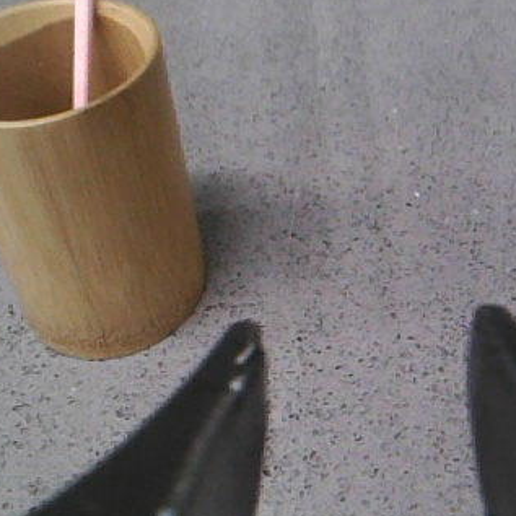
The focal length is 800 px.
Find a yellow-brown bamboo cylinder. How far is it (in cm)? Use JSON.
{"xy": [82, 191], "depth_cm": 27.7}
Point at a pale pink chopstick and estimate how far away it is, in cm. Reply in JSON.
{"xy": [82, 15], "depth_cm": 31.1}
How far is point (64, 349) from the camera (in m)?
0.337
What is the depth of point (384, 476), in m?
0.301
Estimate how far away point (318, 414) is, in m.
0.321
